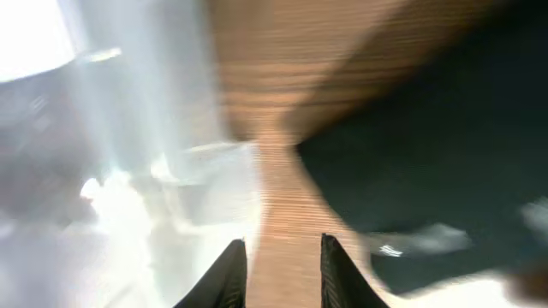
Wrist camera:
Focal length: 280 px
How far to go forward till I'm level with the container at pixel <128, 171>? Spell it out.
Fourteen centimetres
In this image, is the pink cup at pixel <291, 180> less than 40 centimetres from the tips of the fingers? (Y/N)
Can't see any pink cup
